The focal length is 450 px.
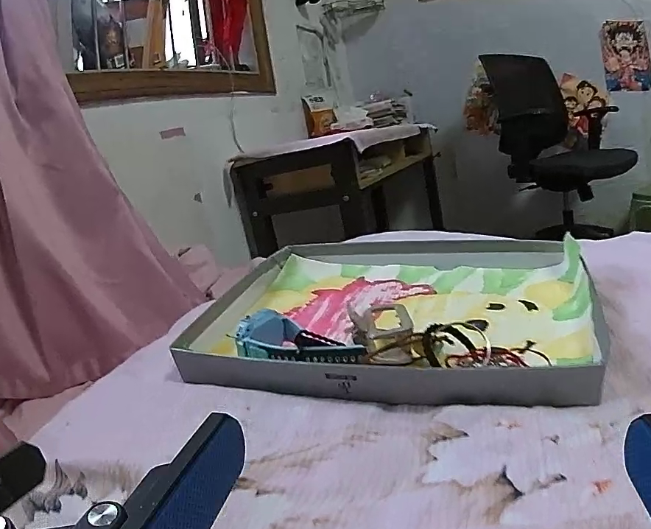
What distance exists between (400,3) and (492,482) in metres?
2.360

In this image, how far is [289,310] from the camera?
483 millimetres

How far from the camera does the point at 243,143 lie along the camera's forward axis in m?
1.406

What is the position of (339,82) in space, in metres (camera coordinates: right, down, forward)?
(0.035, -0.898, 2.121)

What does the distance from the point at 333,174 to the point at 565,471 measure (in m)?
1.084

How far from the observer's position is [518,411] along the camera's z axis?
255 mm

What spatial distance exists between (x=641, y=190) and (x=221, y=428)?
2.286 meters

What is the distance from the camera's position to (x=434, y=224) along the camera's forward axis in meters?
2.277

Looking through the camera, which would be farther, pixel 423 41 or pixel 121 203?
pixel 423 41

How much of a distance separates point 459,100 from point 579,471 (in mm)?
2177

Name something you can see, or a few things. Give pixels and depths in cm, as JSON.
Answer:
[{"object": "grey tray", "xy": [501, 382], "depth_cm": 26.8}]

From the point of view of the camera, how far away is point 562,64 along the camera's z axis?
182.0 cm

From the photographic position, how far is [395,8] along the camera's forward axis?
6.763 ft

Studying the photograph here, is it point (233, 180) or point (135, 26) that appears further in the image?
point (233, 180)

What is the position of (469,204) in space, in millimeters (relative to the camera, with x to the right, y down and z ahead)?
(730, -314, 2229)

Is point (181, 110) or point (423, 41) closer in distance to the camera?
point (181, 110)

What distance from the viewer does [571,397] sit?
25.3 cm

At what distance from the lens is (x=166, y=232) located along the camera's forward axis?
1071 millimetres
